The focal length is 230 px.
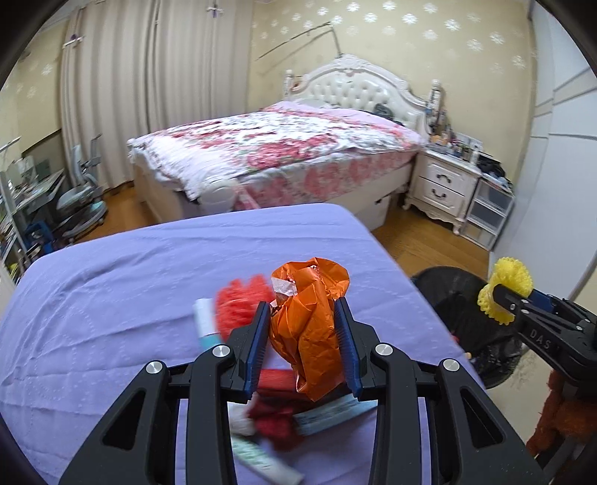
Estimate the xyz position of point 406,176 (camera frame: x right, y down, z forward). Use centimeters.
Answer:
(80.8, -56.8, 156.8)

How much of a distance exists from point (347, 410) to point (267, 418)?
0.188 ft

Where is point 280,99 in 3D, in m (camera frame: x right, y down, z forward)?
(-0.286, -2.021, 2.577)

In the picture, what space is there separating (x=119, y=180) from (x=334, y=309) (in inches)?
115.22

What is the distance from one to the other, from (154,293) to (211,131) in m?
1.17

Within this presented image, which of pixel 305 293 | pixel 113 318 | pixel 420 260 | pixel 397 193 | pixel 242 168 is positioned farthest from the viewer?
pixel 397 193

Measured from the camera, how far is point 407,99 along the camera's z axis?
5.186 ft

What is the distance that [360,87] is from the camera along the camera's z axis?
178.7 centimetres

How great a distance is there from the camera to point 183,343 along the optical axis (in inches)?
7.41

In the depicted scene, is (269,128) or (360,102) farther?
(360,102)

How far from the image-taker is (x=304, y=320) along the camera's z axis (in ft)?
0.34

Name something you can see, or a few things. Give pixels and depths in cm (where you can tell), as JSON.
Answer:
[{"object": "purple-covered table", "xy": [130, 283], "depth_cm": 23.9}, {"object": "nightstand", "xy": [443, 186], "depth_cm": 144.5}, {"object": "red foam net", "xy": [240, 304]}, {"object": "crumpled orange plastic bag", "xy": [307, 328], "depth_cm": 10.1}, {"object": "yellow net", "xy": [513, 274]}, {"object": "floral bed", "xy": [276, 153], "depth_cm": 68.1}]

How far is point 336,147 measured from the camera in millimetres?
856

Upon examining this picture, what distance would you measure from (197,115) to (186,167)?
2385 mm

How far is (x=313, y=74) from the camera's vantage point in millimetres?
2056

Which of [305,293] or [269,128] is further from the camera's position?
[269,128]

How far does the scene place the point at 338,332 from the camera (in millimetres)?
96

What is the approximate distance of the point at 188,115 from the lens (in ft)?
7.07
